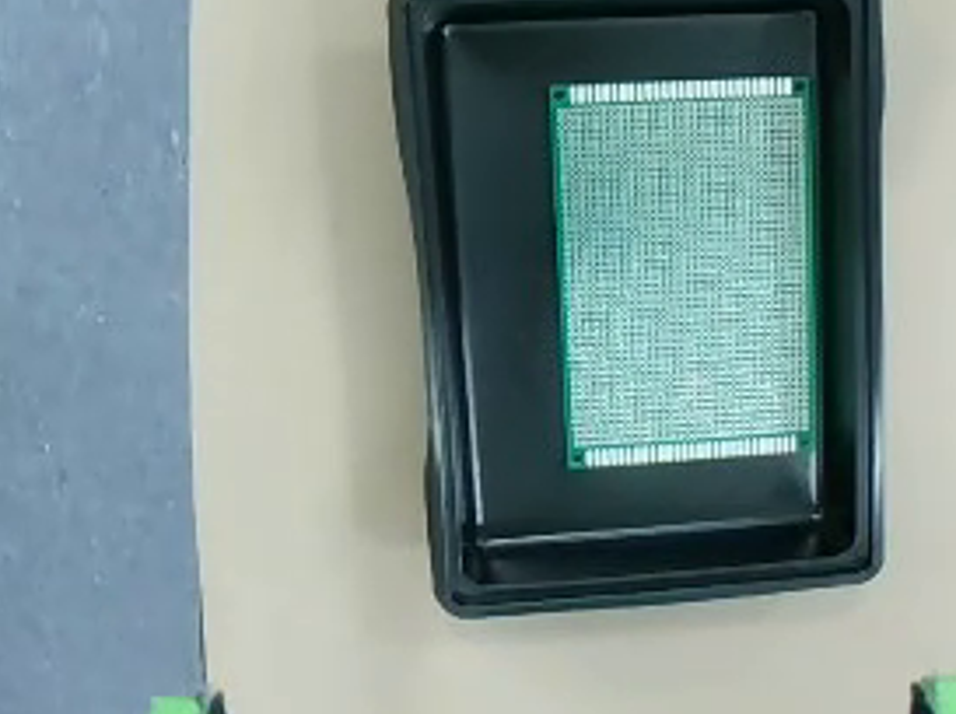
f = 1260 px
For a 6 cm opening, is the green board at (684, 180) narrow enough? Return JSON.
=> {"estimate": false}
How far does the green board at (684, 180) extend at its longest, in centimeters? Return JSON.
=> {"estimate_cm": 11.9}
Work out how far the green board at (684, 180) is from the camera's viewpoint. Report lengths in centimeters. Return JSON.
=> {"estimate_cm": 38.1}
How far is the black tray at (537, 530) from where the picture was taken, in centimeters? Return JSON.
=> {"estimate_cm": 40.0}
